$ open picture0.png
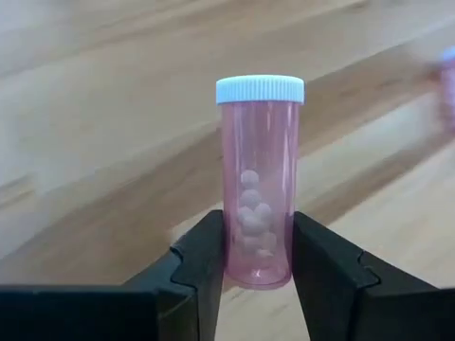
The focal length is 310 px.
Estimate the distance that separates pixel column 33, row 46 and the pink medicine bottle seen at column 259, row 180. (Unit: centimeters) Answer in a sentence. Going straight from pixel column 33, row 46 to the pink medicine bottle seen at column 259, row 180 covers 15.5 cm.
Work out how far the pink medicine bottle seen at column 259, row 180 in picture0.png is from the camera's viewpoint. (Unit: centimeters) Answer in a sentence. In camera coordinates, the pink medicine bottle seen at column 259, row 180 in picture0.png has a depth of 9.1 cm.
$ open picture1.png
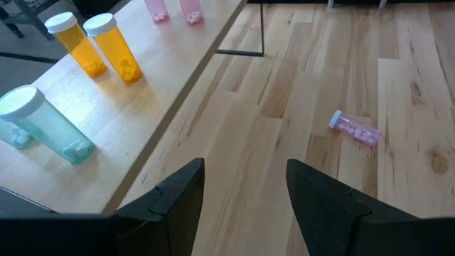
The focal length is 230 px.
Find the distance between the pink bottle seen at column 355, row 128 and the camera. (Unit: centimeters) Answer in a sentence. The camera sees the pink bottle seen at column 355, row 128 at a depth of 31.5 cm.
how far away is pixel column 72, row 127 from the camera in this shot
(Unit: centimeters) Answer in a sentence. Looking through the camera, pixel column 72, row 127 is about 17.5 cm away.
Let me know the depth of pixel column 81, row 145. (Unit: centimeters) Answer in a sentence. From the lens, pixel column 81, row 145 is about 17.9 cm away.
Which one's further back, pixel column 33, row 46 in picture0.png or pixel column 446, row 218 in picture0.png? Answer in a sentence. Depth comparison of pixel column 33, row 46 in picture0.png and pixel column 446, row 218 in picture0.png: the farther is pixel column 446, row 218 in picture0.png.
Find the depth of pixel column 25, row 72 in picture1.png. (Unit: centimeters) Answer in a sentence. Pixel column 25, row 72 in picture1.png has a depth from the camera of 234.2 cm.
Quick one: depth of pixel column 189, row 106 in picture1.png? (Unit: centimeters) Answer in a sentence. Relative to the camera, pixel column 189, row 106 in picture1.png sits at a depth of 41.4 cm.
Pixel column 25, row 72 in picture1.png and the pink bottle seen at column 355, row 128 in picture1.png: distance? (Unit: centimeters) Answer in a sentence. Measured point to point, pixel column 25, row 72 in picture1.png and the pink bottle seen at column 355, row 128 in picture1.png are 309.2 cm apart.
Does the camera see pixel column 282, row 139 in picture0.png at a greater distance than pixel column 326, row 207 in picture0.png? no
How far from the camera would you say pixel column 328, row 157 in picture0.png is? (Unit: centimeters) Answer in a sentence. Pixel column 328, row 157 in picture0.png lies at roughly 20.3 cm from the camera.
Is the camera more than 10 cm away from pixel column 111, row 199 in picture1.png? yes
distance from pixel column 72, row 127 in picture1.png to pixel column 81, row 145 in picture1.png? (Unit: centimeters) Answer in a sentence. The straight-line distance between pixel column 72, row 127 in picture1.png and pixel column 81, row 145 in picture1.png is 1.6 cm.
